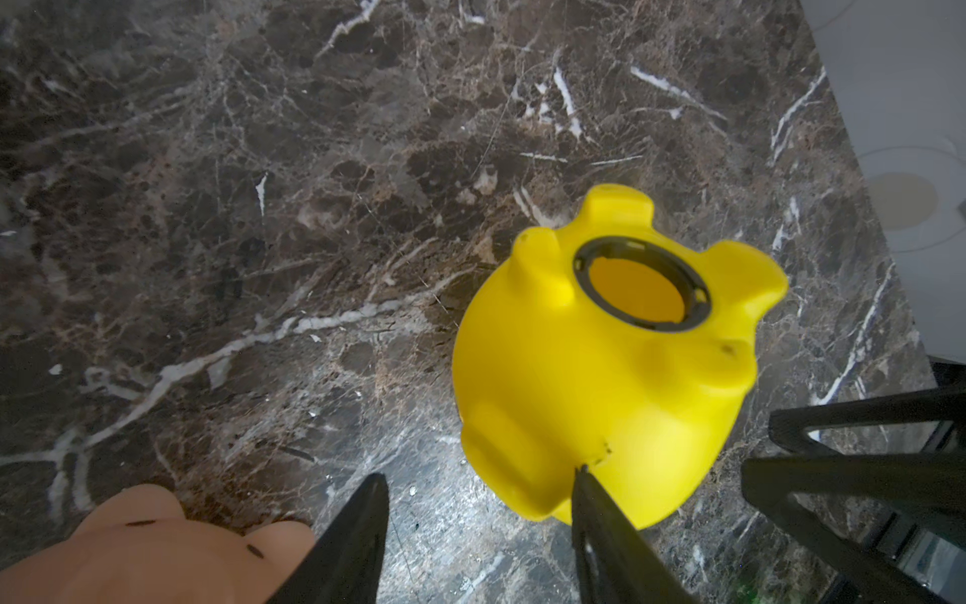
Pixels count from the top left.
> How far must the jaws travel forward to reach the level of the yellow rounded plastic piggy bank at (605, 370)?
Ignoring sideways offset, the yellow rounded plastic piggy bank at (605, 370) is ahead of the fingertips along the gripper's pointing direction by 0.018 m.
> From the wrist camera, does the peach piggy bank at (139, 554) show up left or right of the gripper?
For alignment with the peach piggy bank at (139, 554), the direction of travel is left.
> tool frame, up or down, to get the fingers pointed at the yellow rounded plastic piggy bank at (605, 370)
In the gripper's own frame, pointing straight at the yellow rounded plastic piggy bank at (605, 370) requires the gripper to move up.
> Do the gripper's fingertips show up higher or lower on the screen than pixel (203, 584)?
In the frame, the gripper's fingertips appear higher than pixel (203, 584).
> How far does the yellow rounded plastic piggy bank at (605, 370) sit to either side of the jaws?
Laterally, the yellow rounded plastic piggy bank at (605, 370) lies away from the gripper tips by 0.037 m right.
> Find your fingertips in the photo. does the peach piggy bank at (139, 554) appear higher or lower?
In the photo, the peach piggy bank at (139, 554) appears lower than the fingertips.
